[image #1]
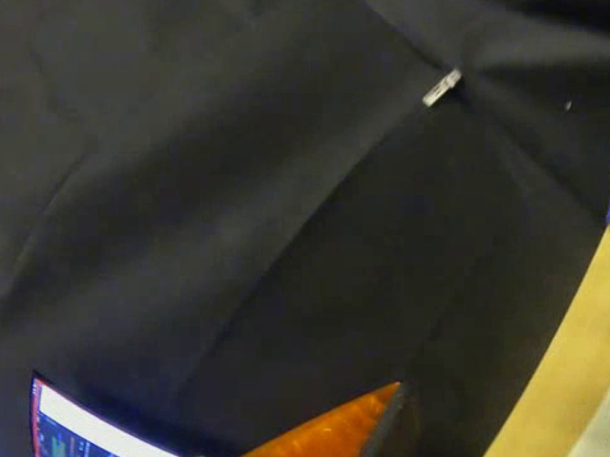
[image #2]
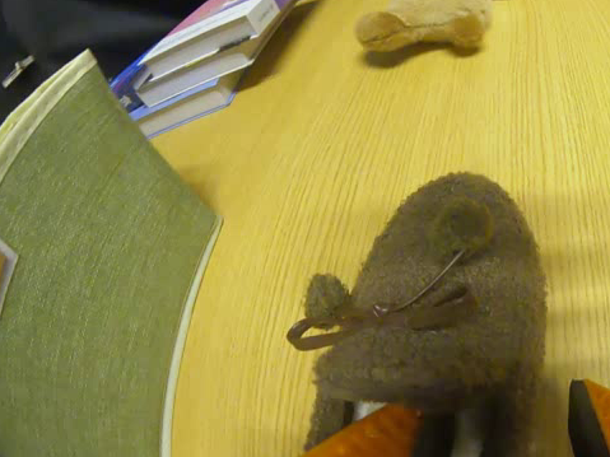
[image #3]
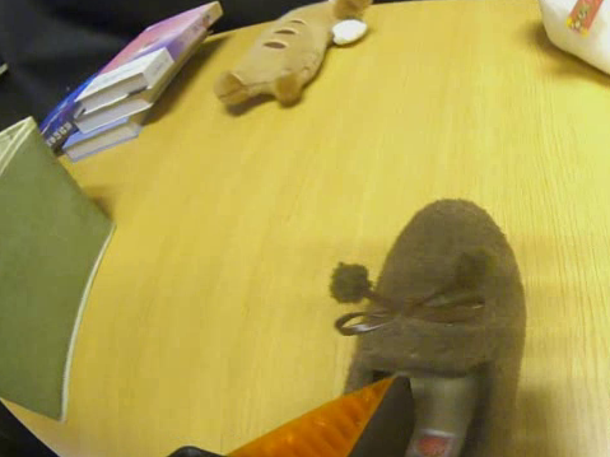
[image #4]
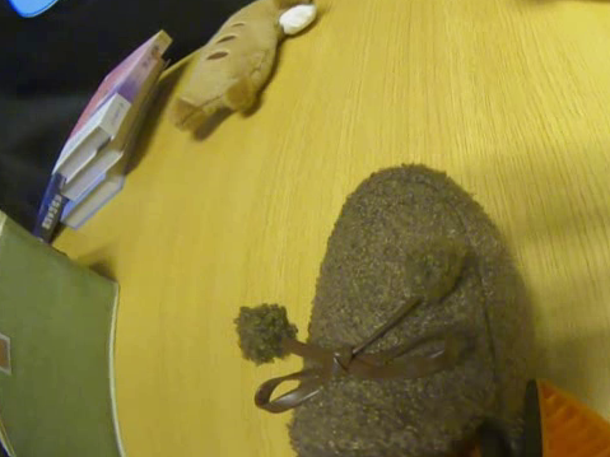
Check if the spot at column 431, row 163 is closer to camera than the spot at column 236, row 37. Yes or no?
yes

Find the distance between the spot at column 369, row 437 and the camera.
10.1 cm

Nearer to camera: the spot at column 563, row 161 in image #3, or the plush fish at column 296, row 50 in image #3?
the spot at column 563, row 161 in image #3

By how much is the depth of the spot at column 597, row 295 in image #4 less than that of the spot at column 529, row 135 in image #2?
8.0 cm

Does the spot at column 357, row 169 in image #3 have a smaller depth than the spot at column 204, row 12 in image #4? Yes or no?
yes

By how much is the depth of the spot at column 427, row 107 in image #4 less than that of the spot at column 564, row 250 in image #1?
53.1 cm

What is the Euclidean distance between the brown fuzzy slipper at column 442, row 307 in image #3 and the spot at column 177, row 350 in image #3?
22.3 cm

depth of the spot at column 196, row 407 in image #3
27.7 cm

